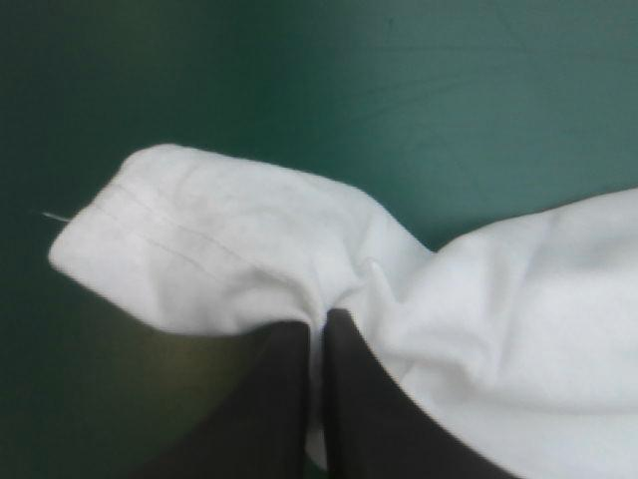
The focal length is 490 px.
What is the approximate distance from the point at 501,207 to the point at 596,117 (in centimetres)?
4.5

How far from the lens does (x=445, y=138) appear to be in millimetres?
185

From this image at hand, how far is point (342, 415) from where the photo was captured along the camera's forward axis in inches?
2.92

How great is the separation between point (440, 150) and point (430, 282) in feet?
0.17

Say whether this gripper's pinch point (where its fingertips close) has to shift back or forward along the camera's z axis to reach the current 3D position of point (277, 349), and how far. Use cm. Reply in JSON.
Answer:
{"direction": "back", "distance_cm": 2.6}

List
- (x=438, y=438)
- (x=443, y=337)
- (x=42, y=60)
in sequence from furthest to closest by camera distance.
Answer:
(x=42, y=60) → (x=443, y=337) → (x=438, y=438)

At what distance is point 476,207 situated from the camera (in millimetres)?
183

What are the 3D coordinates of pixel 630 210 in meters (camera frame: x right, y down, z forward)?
(0.107, -0.002, 0.169)

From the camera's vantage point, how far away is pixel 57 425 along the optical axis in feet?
0.67

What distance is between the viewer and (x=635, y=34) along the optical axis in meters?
0.18

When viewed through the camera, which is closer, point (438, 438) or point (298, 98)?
point (438, 438)

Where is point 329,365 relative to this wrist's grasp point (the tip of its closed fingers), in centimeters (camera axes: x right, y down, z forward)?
(0.1, -0.3, -2.6)

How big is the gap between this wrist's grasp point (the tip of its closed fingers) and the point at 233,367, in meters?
0.09

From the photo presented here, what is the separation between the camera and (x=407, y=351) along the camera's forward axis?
6.19 inches

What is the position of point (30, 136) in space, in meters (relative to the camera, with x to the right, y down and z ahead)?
(-0.119, -0.033, 0.209)

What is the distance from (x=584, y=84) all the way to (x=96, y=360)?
215 millimetres

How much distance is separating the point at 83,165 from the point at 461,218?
153 mm

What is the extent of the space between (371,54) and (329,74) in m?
0.02

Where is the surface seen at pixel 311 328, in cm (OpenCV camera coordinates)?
(-0.1, 2.5, 10.8)

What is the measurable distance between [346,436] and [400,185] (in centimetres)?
12.9

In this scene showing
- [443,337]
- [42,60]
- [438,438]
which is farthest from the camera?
[42,60]

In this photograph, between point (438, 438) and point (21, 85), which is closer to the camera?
point (438, 438)

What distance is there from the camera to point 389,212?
0.19m

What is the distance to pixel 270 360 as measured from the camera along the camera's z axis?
91 millimetres

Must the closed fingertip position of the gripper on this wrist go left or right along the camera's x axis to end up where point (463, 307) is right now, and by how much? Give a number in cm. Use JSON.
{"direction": "right", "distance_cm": 4.7}

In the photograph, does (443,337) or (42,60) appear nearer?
(443,337)

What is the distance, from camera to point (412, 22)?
0.616 ft
